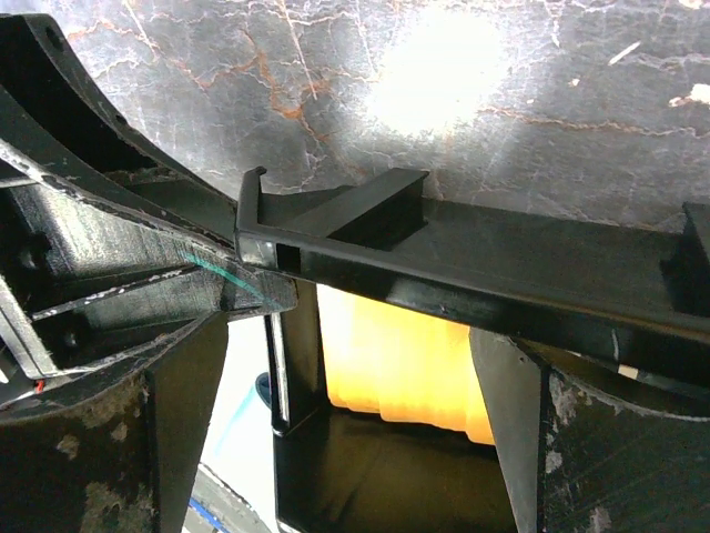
Input: nearer the camera? the point at (306, 466) or the point at (641, 394)
(1) the point at (306, 466)
(2) the point at (641, 394)
Output: (2) the point at (641, 394)
Input: So which is further, the point at (683, 413) or the point at (71, 86)?
(1) the point at (71, 86)
(2) the point at (683, 413)
Output: (1) the point at (71, 86)
Input: Which has the larger distance to the camera, the point at (661, 458) or the point at (389, 109)?
(1) the point at (661, 458)
(2) the point at (389, 109)
Output: (2) the point at (389, 109)
Input: What's the depth to the point at (516, 98)?
(1) 25 cm
(2) 14 cm
Output: (2) 14 cm
Input: Kindly provide the distance between the point at (71, 86) and the point at (641, 394).
(1) 18 cm
(2) 35 cm
(3) 9 cm
(4) 69 cm
Output: (1) 18 cm
